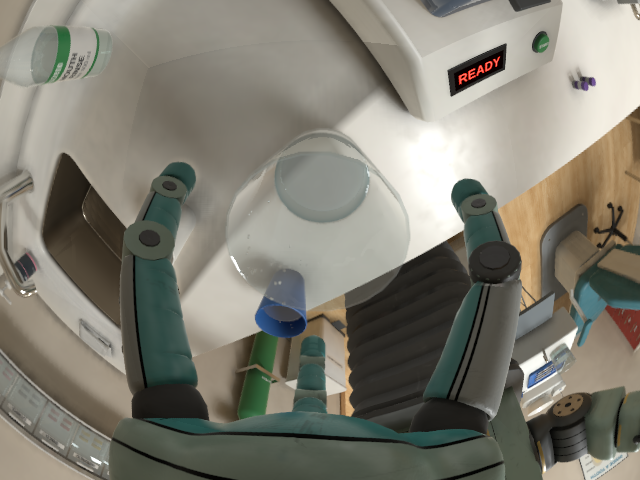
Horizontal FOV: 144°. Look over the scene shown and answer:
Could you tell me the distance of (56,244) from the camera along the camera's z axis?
427 mm

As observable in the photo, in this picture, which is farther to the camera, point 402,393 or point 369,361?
point 369,361

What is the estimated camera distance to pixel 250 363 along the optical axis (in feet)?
4.02

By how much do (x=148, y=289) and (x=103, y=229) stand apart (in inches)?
30.98

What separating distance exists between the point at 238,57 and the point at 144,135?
0.521 feet

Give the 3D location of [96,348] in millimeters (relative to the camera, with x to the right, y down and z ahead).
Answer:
(-745, 362, 560)

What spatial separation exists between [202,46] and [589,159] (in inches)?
86.10

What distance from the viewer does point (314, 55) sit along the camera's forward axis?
0.21m

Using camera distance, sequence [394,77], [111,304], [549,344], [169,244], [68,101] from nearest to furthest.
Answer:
[169,244] → [394,77] → [68,101] → [111,304] → [549,344]

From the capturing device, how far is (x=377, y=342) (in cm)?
43.1

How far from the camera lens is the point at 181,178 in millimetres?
99

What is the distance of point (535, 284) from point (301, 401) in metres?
2.34

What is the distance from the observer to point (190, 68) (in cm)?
21.7

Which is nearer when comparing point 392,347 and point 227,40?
point 227,40

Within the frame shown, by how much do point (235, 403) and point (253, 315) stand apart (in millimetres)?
1032

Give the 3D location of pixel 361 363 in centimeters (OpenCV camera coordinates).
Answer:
(7.5, 22.2, 41.7)

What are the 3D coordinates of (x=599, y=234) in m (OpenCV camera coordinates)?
(2.504, -0.049, 1.279)

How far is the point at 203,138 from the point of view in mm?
263

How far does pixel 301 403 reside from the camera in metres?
0.11

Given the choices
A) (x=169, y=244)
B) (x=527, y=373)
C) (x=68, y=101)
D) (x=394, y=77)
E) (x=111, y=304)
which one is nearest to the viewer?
(x=169, y=244)

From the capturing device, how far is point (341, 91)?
23.5 cm

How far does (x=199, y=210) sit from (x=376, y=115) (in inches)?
9.86

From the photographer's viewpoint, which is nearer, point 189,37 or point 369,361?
point 189,37
